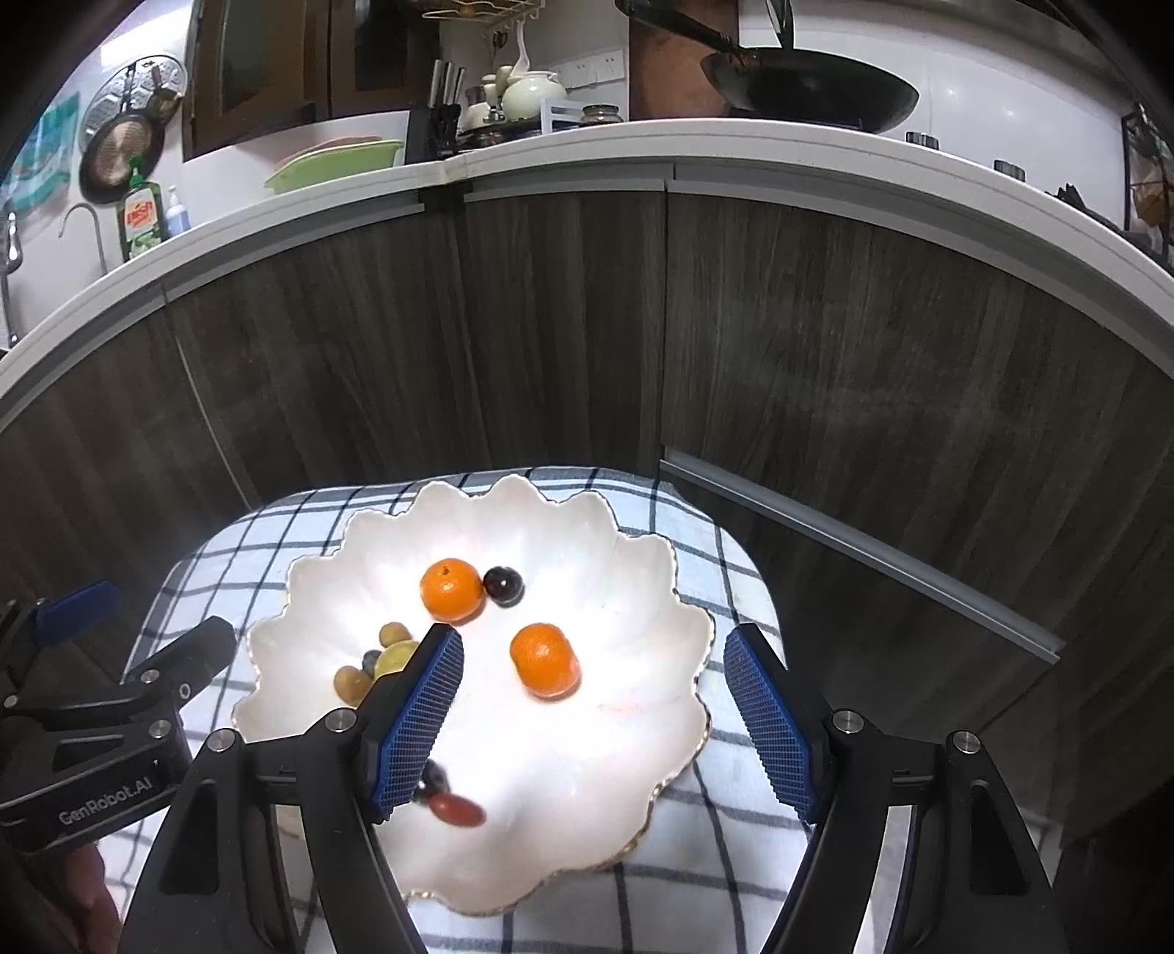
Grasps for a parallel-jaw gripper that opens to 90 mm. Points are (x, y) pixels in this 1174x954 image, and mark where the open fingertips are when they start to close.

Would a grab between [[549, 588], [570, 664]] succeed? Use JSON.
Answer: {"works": false, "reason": "finger_hits_object"}

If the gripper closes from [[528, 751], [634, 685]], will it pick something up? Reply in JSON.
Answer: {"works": false, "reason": "misses"}

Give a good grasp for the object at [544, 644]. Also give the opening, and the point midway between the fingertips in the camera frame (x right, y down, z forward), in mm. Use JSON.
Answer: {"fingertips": [[501, 682], [593, 661]], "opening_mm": 58, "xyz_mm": [-28, 102, 262]}

